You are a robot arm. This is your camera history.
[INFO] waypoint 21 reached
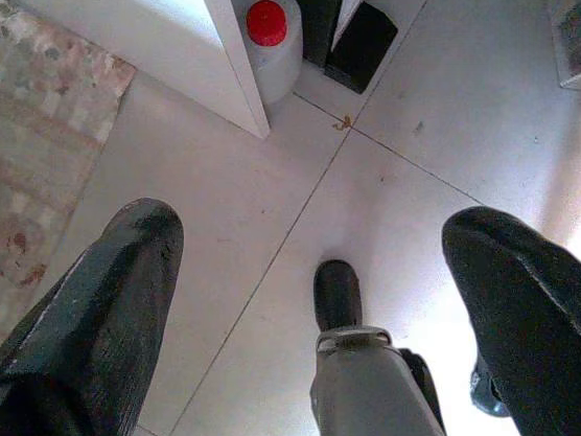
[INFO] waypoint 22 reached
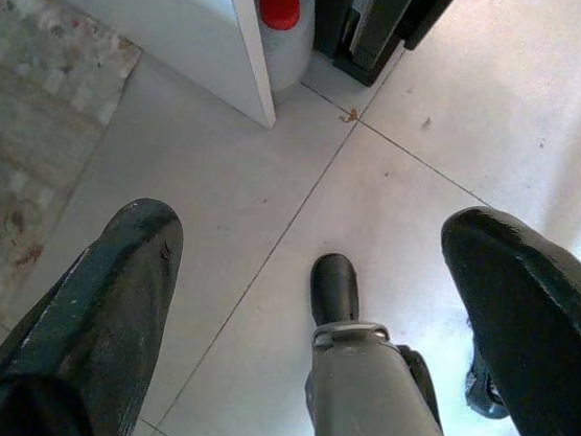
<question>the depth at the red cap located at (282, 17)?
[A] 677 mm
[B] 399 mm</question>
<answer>B</answer>
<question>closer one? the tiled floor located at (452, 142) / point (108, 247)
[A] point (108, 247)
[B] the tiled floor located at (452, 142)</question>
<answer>A</answer>
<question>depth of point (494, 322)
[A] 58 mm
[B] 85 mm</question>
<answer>B</answer>
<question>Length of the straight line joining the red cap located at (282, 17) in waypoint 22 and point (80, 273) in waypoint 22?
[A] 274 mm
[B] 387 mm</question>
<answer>B</answer>
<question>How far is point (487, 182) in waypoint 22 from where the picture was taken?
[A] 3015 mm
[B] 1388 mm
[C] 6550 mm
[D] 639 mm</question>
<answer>D</answer>
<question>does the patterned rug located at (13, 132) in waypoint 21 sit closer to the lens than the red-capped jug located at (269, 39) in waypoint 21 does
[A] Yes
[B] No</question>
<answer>B</answer>
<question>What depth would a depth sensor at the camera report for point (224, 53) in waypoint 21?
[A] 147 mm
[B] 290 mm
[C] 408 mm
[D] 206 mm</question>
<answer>B</answer>
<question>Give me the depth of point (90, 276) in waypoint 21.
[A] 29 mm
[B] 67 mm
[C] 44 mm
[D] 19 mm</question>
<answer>B</answer>
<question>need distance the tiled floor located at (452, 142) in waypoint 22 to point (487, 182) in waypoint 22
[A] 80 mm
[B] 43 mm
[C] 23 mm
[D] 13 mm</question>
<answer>A</answer>
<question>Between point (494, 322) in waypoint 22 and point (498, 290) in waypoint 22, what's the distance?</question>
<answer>7 mm</answer>
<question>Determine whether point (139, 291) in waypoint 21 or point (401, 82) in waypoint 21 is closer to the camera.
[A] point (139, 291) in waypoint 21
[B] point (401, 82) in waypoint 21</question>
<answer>A</answer>
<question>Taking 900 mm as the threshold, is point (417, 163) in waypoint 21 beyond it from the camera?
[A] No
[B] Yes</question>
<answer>A</answer>
